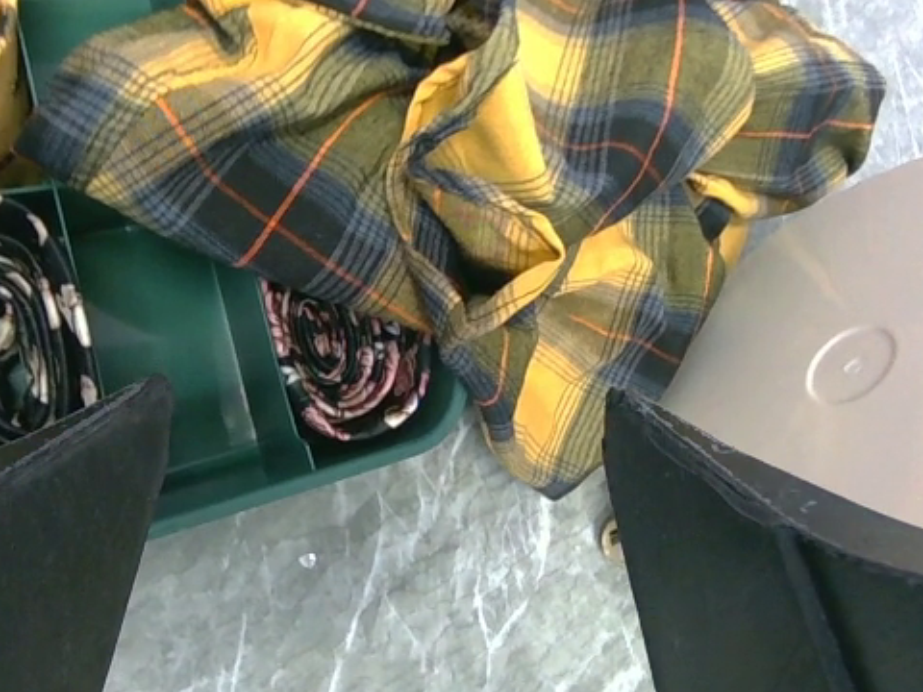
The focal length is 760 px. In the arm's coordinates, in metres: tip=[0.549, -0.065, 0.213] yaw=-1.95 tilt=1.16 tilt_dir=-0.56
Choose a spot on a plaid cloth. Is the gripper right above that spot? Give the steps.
Plaid cloth: at (508, 139)
Spot straight below the gripper: (226, 450)
Error right in the image ≈ 0.065 m
Error up in the image ≈ 0.099 m
Image right, in the arm's axes = (cos(yaw), sin(yaw)) = (cos(-1.95), sin(-1.95)) = (-0.370, -0.929)
Image up, in the arm's axes = (-sin(yaw), cos(yaw)) = (0.929, -0.370)
Move = error right * image right + error up * image up = 0.065 * (-0.370, -0.929) + 0.099 * (0.929, -0.370) = (0.068, -0.097) m
New position = tip + move = (0.549, -0.065) + (0.068, -0.097) = (0.617, -0.162) m
Distance to move = sqrt(0.068^2 + (-0.097)^2) = 0.118 m
Lined up (within 0.02 m)? 0.118 >= 0.02, so no
